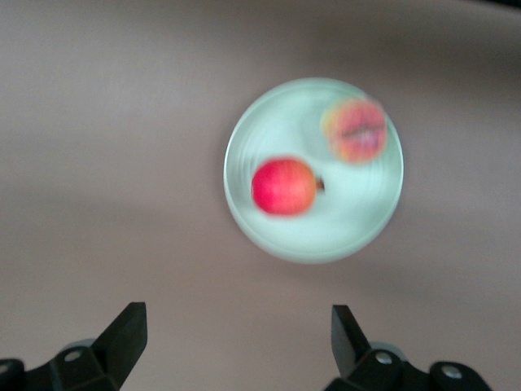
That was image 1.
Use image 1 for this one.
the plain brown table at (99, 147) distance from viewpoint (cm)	42.7
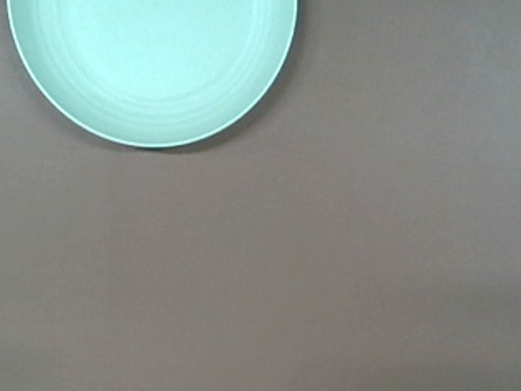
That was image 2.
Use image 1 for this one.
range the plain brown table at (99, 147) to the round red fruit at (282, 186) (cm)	26.1
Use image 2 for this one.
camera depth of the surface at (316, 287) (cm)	56.0
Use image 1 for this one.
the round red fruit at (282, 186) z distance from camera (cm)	36.4
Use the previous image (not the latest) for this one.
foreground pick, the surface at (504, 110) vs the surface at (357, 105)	surface at (357, 105)
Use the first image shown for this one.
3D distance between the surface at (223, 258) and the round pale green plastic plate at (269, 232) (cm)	7.7
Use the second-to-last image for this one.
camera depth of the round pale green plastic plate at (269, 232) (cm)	42.7
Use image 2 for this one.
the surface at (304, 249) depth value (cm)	55.7
